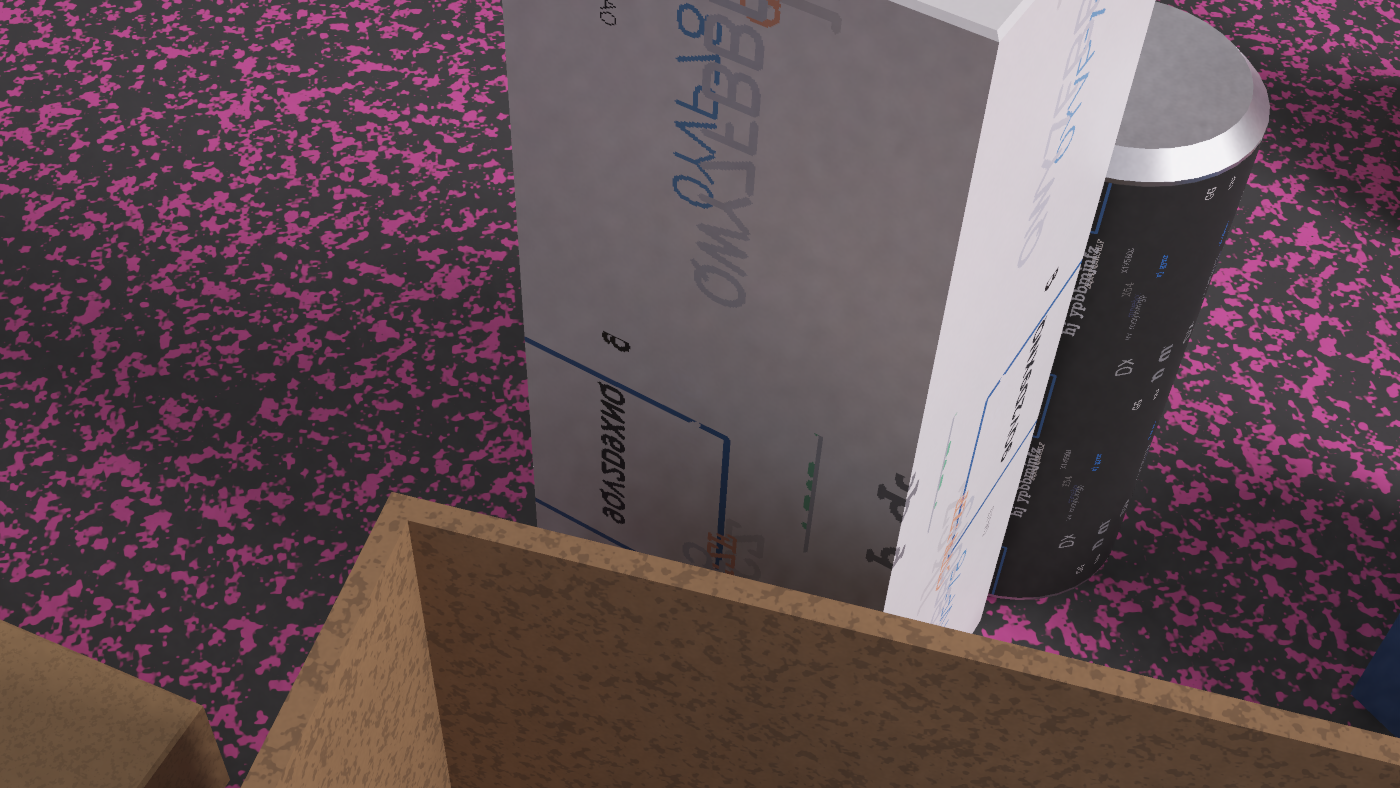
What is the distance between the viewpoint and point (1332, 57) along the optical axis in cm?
52.8

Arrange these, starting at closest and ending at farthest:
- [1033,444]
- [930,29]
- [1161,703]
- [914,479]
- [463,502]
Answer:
[930,29] < [1161,703] < [914,479] < [1033,444] < [463,502]

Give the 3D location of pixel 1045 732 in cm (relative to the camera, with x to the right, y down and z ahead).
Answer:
(5.0, 4.9, 24.2)

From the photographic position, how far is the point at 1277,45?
531mm

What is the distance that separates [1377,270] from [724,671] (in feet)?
0.951

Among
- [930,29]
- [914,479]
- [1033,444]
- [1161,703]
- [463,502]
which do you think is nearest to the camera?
[930,29]

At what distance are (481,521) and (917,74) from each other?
3.73 inches

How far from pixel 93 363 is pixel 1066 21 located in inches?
11.65

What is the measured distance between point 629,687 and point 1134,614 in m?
0.164

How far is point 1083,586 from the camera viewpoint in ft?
1.278

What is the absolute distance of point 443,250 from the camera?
17.99 inches

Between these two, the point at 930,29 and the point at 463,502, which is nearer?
the point at 930,29

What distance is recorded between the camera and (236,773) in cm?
35.1

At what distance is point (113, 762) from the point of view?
0.317 m

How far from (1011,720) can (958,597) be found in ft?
0.315

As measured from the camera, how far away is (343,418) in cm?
41.6

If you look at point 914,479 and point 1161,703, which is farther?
point 914,479

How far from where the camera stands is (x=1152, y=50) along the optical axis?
0.305 m

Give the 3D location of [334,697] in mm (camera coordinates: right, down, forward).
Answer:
(-51, 42, 232)

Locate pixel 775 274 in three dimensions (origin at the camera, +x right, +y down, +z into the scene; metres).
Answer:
(0.011, -0.017, 0.235)

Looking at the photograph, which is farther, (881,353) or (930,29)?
(881,353)

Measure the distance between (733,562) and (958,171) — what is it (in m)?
0.105

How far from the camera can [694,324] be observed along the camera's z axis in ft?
0.826
